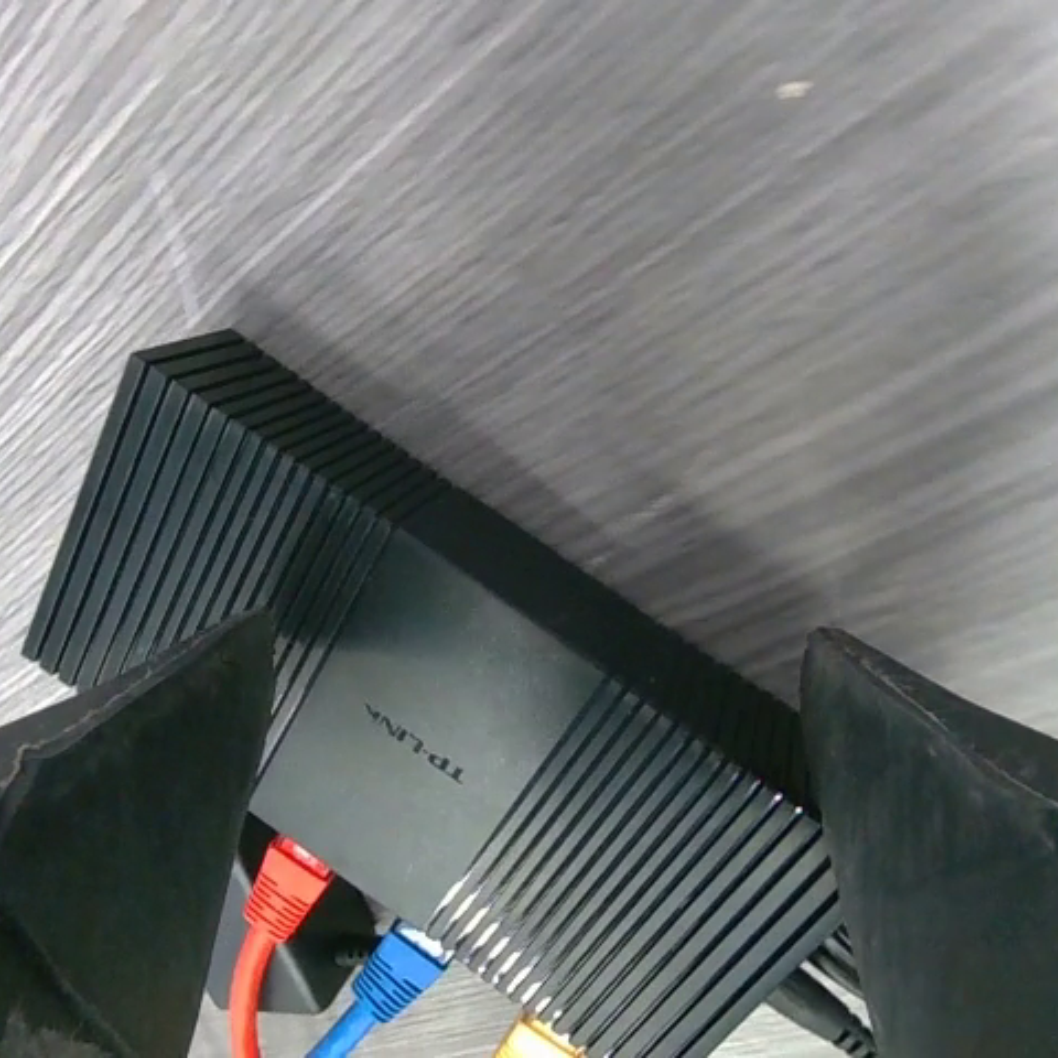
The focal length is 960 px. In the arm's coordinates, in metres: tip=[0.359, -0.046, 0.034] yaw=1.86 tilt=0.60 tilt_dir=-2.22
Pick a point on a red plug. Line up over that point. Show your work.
Red plug: at (287, 878)
Spot straight below the gripper: (526, 639)
Error right in the picture ~ -0.044 m
Error up in the picture ~ -0.054 m
Picture right, in the arm's axes = (cos(yaw), sin(yaw)) = (cos(1.86), sin(1.86)) = (-0.285, 0.958)
Picture up, in the arm's axes = (-sin(yaw), cos(yaw)) = (-0.958, -0.285)
Move = error right * picture right + error up * picture up = -0.044 * (-0.285, 0.958) + (-0.054) * (-0.958, -0.285) = (0.064, -0.027) m
New position = tip + move = (0.359, -0.046) + (0.064, -0.027) = (0.423, -0.073) m
Distance to move = sqrt(0.064**2 + (-0.027)**2) = 0.069 m
Lined up before the move (within 0.02 m)? 0.069 >= 0.02, so no
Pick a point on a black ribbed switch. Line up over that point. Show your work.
Black ribbed switch: at (490, 706)
Spot straight below the gripper: (526, 639)
Error right in the picture ~ -0.004 m
Error up in the picture ~ -0.008 m
Picture right, in the arm's axes = (cos(yaw), sin(yaw)) = (cos(1.86), sin(1.86)) = (-0.285, 0.958)
Picture up, in the arm's axes = (-sin(yaw), cos(yaw)) = (-0.958, -0.285)
Move = error right * picture right + error up * picture up = -0.004 * (-0.285, 0.958) + (-0.008) * (-0.958, -0.285) = (0.009, -0.002) m
New position = tip + move = (0.359, -0.046) + (0.009, -0.002) = (0.368, -0.048) m
Distance to move = sqrt(0.009**2 + (-0.002)**2) = 0.009 m
Lined up before the move (within 0.02 m)? 0.009 < 0.02, so yes
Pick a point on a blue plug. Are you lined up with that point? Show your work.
Blue plug: at (404, 970)
Spot straight below the gripper: (526, 639)
Error right in the picture ~ -0.022 m
Error up in the picture ~ -0.072 m
Picture right, in the arm's axes = (cos(yaw), sin(yaw)) = (cos(1.86), sin(1.86)) = (-0.285, 0.958)
Picture up, in the arm's axes = (-sin(yaw), cos(yaw)) = (-0.958, -0.285)
Move = error right * picture right + error up * picture up = -0.022 * (-0.285, 0.958) + (-0.072) * (-0.958, -0.285) = (0.075, -0.001) m
New position = tip + move = (0.359, -0.046) + (0.075, -0.001) = (0.434, -0.047) m
Distance to move = sqrt(0.075**2 + (-0.001)**2) = 0.075 m
Lined up (within 0.02 m)? 0.075 >= 0.02, so no
